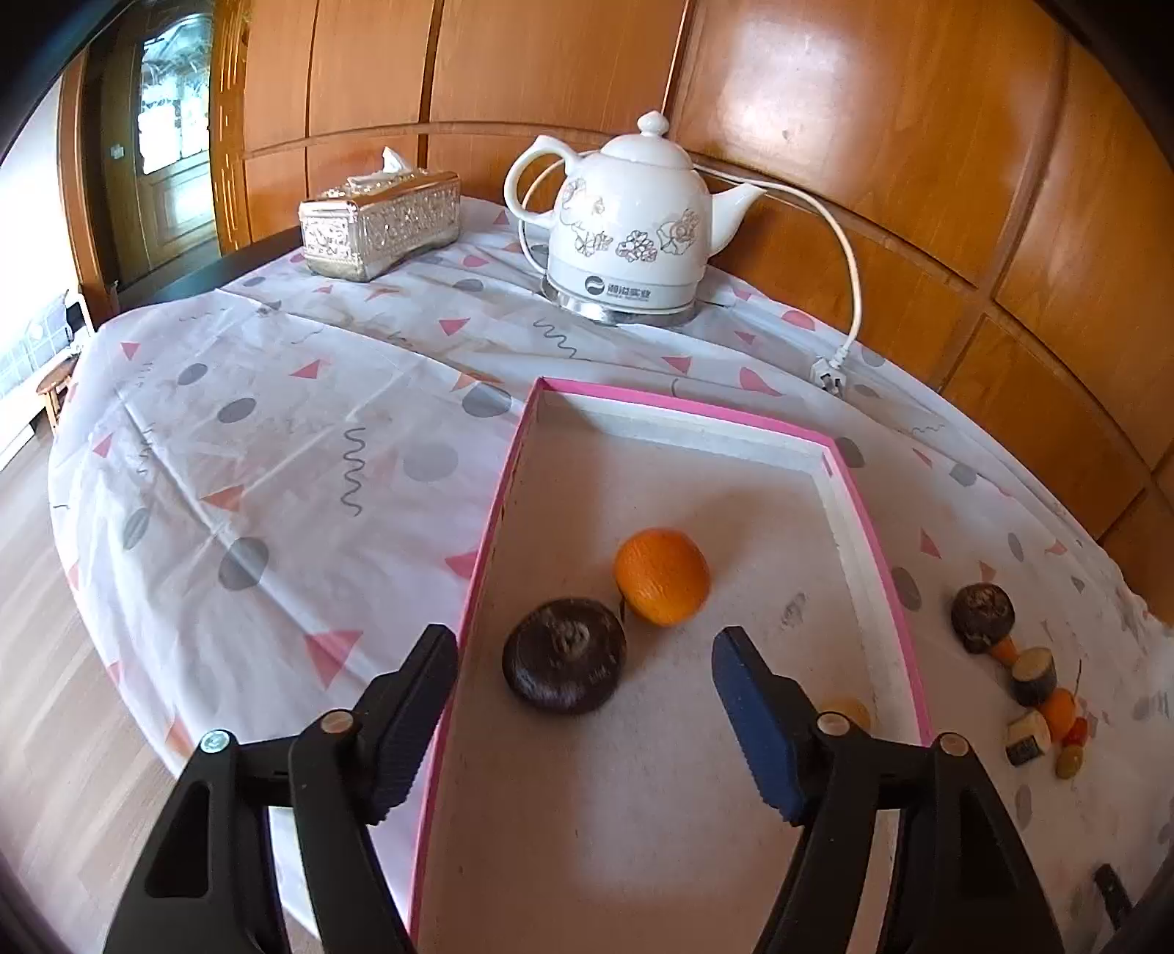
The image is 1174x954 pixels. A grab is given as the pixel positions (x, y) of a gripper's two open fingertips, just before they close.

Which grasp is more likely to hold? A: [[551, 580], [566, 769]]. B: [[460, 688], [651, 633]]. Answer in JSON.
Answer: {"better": "A", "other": "blocked"}

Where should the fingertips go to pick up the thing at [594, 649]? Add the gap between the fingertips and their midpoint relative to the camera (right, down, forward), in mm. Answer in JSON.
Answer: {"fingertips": [[546, 586], [582, 760]], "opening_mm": 71, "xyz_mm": [-8, 57, 159]}

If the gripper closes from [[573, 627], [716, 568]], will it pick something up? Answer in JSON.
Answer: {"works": true}

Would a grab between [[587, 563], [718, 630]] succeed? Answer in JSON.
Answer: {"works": true}

